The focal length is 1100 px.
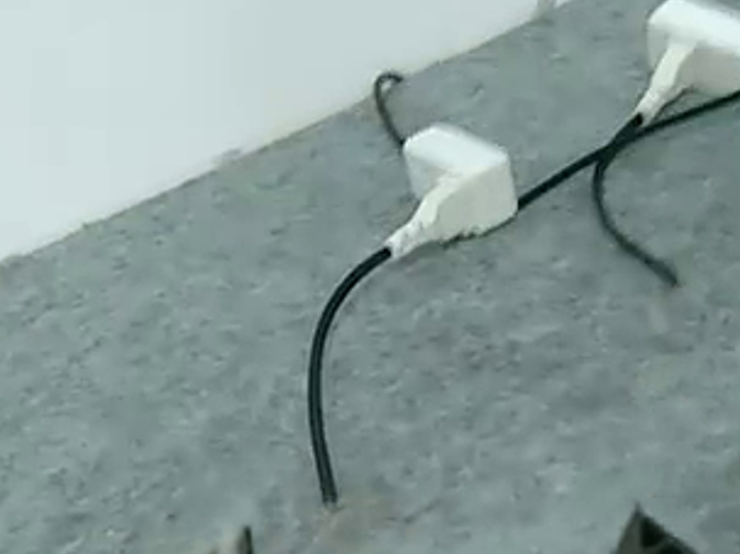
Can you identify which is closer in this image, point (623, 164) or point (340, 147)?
point (623, 164)

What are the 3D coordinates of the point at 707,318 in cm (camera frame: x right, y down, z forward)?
(11.4, 1.4, 37.1)

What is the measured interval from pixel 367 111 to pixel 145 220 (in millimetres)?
125

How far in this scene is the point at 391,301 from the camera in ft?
1.356

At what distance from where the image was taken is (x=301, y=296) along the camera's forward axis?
42.7 cm

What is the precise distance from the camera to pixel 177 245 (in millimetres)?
474

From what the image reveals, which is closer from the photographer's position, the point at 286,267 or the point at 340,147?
the point at 286,267

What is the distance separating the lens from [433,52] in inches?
22.41

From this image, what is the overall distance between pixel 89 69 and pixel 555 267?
21.7 cm

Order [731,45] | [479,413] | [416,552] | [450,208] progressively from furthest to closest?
[731,45] > [450,208] > [479,413] > [416,552]

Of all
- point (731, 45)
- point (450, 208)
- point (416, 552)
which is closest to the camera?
point (416, 552)

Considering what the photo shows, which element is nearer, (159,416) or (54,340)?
(159,416)

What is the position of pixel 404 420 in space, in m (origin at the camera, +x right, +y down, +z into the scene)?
(0.011, 0.047, 0.358)

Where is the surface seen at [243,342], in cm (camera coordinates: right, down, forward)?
(-4.7, 2.5, 40.9)

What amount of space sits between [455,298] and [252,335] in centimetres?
7.7

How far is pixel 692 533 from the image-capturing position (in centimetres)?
29.8

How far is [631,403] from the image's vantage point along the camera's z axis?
0.344 meters

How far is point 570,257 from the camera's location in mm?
415

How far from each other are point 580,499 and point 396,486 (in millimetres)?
56

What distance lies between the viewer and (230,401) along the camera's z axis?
15.05 inches

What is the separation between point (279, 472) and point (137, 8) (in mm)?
230

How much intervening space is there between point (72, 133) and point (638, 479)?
29.2 cm

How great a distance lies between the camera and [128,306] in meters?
0.443
